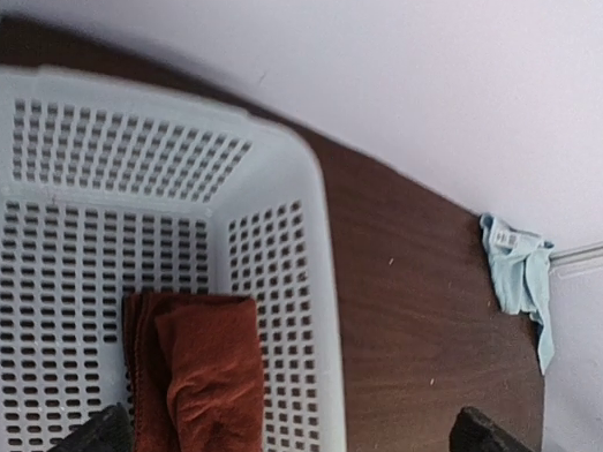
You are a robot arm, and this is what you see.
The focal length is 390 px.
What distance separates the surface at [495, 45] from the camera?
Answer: ~31.3 cm.
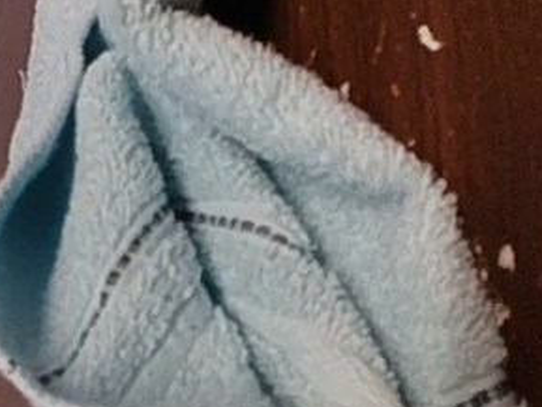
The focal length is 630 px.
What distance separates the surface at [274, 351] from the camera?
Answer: ~10.5 cm.
